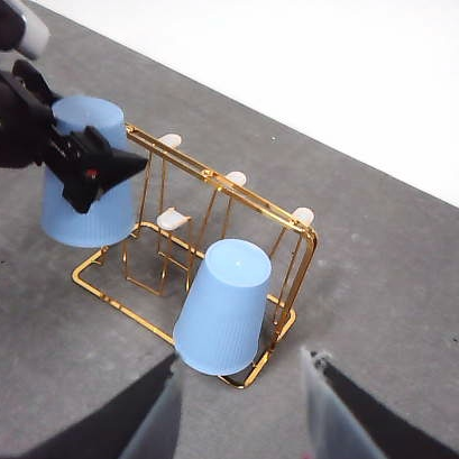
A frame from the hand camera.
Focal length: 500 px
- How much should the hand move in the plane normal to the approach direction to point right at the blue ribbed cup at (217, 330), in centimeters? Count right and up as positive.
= -3.0, -13.0
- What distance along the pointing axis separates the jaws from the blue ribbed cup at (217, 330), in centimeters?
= 27.1
